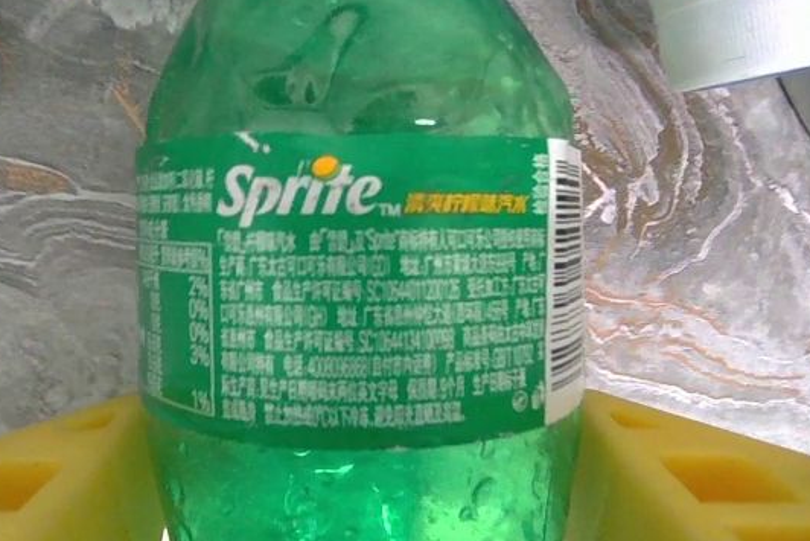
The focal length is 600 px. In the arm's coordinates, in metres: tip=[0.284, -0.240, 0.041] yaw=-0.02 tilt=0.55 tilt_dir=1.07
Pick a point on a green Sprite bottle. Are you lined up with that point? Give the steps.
Green Sprite bottle: pixel (358, 294)
Going straight down, the gripper lands at: (358, 427)
Error right in the picture ≈ -0.009 m
Error up in the picture ≈ 0.024 m
Picture right, in the arm's axes = (cos(yaw), sin(yaw)) = (cos(-0.02), sin(-0.02)) = (1.000, -0.020)
Picture up, in the arm's axes = (-sin(yaw), cos(yaw)) = (0.020, 1.000)
Move = error right · picture right + error up · picture up = -0.009 · (1.000, -0.020) + 0.024 · (0.020, 1.000) = (-0.009, 0.024) m
Target = tip + move = (0.284, -0.240) + (-0.009, 0.024) = (0.275, -0.216) m
Length of the move = √((-0.009)² + 0.024²) = 0.026 m
Lined up (within 0.02 m)? 0.026 ≥ 0.02, so no
